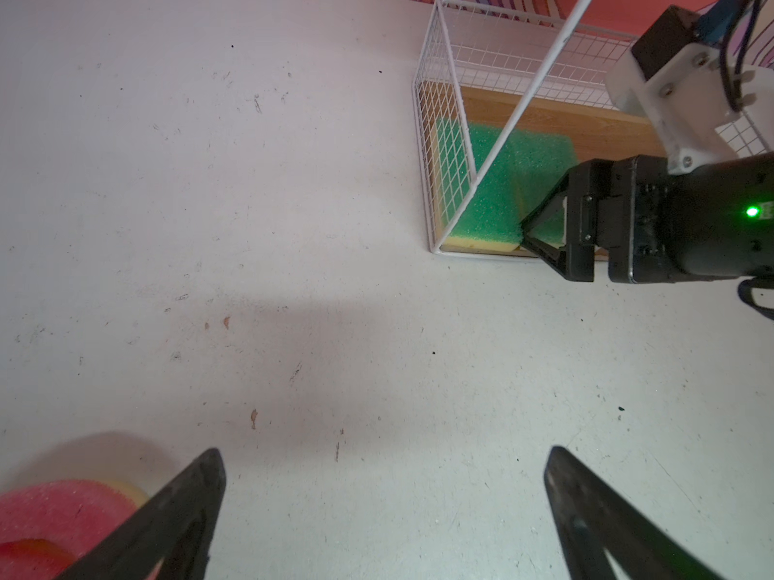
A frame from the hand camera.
Q: do i go right to grab the green-topped sponge at (535, 159)? (Y/N)
A: Y.
Q: How far away along the pointing direction is the green-topped sponge at (535, 159) from the gripper fingertips, in cm? Round it. Write numbers in words.
A: Twenty-five centimetres.
Q: I want to know the distance between the gripper fingertips and the pink sponge at (28, 532). Answer in cm. Round it. Write numbers in words.
A: Seventeen centimetres.
Q: I'm the arm. In my wrist camera, how far is the green-topped sponge at (535, 159) above or below where I'm pointing, in cm? Round it. Write numbers in words.
A: Up: five centimetres.
